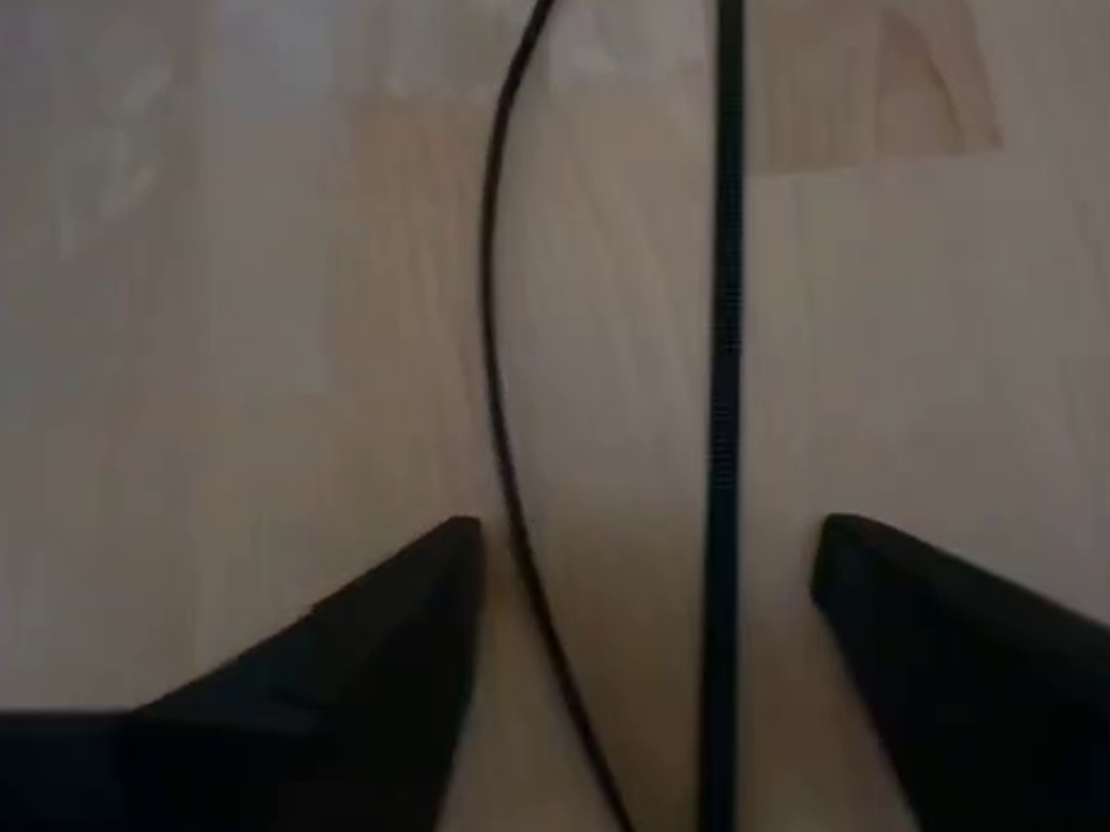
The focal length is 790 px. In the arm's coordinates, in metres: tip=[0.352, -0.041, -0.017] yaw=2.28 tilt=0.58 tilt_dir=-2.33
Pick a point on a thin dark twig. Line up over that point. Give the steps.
Thin dark twig: pixel (726, 332)
Going straight down, the gripper lands at: (665, 546)
Error right in the image ≈ 0.008 m
Error up in the image ≈ 0.028 m
Image right, in the arm's axes = (cos(yaw), sin(yaw)) = (cos(2.28), sin(2.28)) = (-0.651, 0.759)
Image up, in the arm's axes = (-sin(yaw), cos(yaw)) = (-0.759, -0.651)
Move = error right × image right + error up × image up = 0.008 × (-0.651, 0.759) + 0.028 × (-0.759, -0.651) = (-0.026, -0.012) m
Goal = tip + move = (0.352, -0.041) + (-0.026, -0.012) = (0.326, -0.053) m
Distance to move = √((-0.026)² + (-0.012)²) = 0.029 m
Already lined up (within 0.02 m)? 0.029 ≥ 0.02, so no
